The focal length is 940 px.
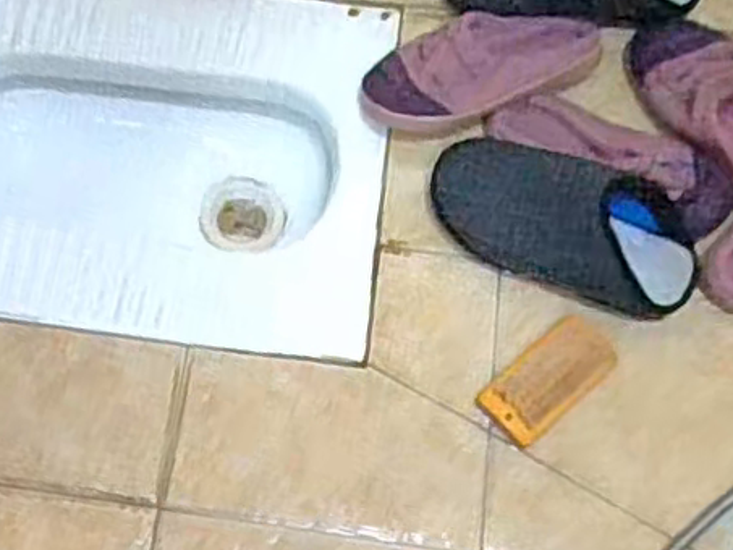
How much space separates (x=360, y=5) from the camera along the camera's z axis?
3.527ft

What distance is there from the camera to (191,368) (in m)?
0.898

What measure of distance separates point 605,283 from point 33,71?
2.070 feet

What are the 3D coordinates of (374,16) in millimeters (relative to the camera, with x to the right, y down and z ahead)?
(4, -280, 1072)

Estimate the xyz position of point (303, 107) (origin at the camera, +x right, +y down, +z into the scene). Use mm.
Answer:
(-72, -181, 1048)

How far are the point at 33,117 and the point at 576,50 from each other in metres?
0.576

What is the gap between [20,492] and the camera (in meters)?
0.826

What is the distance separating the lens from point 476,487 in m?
0.883

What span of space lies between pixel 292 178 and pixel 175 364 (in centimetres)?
31.9

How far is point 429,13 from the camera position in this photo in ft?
3.533

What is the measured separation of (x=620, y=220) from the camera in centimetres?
92.2

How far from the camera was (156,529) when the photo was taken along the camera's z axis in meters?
0.834

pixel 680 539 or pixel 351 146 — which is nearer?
pixel 680 539

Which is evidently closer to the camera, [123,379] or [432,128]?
[123,379]

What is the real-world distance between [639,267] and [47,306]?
56.5cm

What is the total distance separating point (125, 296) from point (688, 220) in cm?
54.7

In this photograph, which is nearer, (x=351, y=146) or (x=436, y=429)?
(x=436, y=429)

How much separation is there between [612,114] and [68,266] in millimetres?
567

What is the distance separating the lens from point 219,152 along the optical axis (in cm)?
112.9

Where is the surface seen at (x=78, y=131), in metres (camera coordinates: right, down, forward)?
(-0.319, -0.159, 1.027)

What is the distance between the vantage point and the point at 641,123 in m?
1.010
